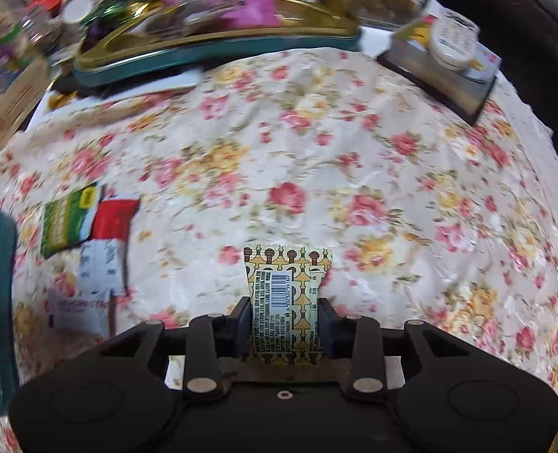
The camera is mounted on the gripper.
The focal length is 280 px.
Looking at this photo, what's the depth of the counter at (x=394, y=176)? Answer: 19.5 cm
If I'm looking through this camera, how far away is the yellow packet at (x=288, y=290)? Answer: 13.1 cm
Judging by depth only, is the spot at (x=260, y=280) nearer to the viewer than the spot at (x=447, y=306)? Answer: yep
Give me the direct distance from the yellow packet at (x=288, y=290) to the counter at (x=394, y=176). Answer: 12.3 cm
